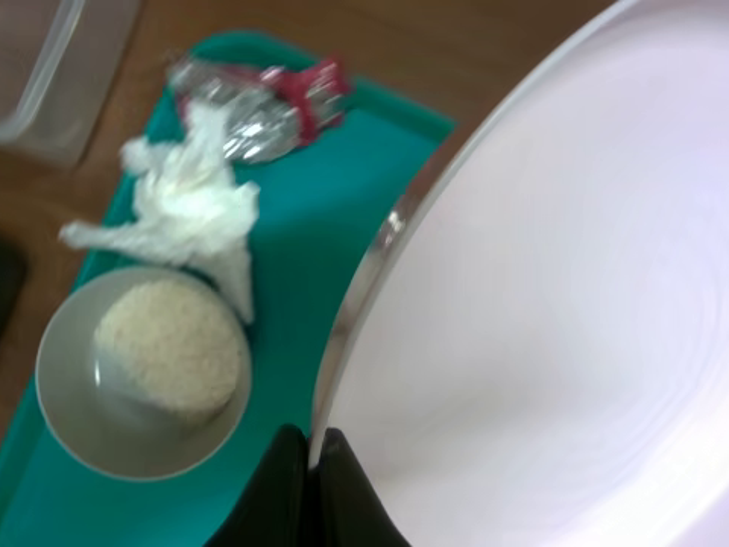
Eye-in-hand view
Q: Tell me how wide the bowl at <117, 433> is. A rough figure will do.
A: 12 centimeters
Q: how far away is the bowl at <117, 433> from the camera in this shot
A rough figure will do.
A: 30 centimeters
